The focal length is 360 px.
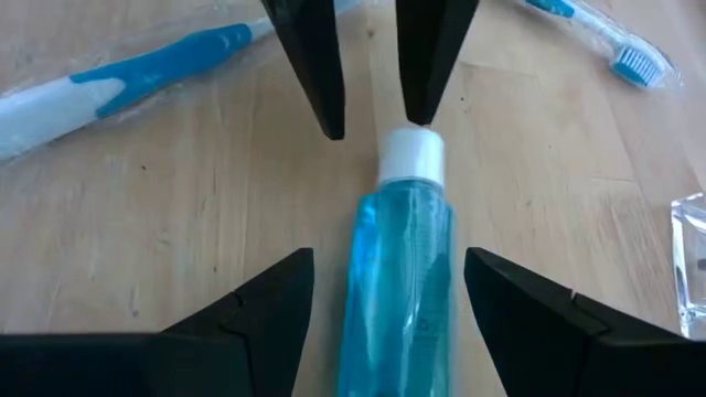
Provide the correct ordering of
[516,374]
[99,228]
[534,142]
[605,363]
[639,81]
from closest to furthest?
[605,363] → [516,374] → [99,228] → [534,142] → [639,81]

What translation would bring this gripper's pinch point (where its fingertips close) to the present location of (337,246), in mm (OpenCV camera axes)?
(-16, -3, 10)

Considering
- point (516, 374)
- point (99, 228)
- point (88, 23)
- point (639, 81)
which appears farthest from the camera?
point (639, 81)

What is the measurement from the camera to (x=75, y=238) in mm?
97

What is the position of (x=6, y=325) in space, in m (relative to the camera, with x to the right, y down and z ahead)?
(-0.085, 0.031, 0.086)

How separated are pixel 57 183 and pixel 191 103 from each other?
1.80 inches

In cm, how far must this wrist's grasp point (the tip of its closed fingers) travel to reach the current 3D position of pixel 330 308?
2.4

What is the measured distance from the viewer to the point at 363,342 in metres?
0.094

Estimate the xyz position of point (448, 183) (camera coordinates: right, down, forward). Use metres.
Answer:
(0.037, -0.007, 0.143)

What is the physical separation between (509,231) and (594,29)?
144 mm

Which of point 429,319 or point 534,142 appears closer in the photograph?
point 429,319

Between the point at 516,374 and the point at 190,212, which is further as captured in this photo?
the point at 190,212

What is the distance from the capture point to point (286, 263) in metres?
0.092

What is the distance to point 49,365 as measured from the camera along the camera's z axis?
0.035 metres

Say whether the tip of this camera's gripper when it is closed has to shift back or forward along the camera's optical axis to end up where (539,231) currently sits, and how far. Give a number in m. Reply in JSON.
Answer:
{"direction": "forward", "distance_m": 0.039}

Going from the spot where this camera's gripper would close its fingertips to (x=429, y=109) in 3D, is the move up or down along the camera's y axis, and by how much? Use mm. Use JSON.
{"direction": "up", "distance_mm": 48}

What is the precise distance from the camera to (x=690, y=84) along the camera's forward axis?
0.230 m

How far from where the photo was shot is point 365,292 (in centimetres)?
9.9

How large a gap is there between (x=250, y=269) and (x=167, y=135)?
5.2cm

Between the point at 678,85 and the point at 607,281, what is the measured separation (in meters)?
0.167

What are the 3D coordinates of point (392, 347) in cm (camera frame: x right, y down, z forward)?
(1.0, 3.8, 9.2)

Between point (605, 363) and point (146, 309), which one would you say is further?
point (146, 309)

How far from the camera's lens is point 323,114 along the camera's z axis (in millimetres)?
103

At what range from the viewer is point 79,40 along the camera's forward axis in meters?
0.119

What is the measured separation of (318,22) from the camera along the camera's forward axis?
89 millimetres

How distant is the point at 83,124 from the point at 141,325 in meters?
0.062

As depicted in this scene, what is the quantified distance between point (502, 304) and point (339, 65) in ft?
0.244
